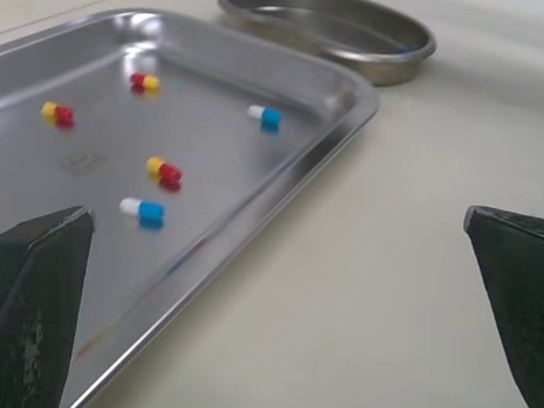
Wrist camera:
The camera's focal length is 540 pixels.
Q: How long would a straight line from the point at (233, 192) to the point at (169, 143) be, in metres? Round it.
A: The distance is about 0.06 m.
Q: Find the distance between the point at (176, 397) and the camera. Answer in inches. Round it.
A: The depth is 7 in.
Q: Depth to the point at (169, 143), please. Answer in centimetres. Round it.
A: I'd estimate 30 cm.
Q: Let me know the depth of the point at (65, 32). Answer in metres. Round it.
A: About 0.34 m from the camera.
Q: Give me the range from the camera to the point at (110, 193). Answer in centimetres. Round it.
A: Approximately 26 cm.
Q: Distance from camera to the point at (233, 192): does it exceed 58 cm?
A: No.
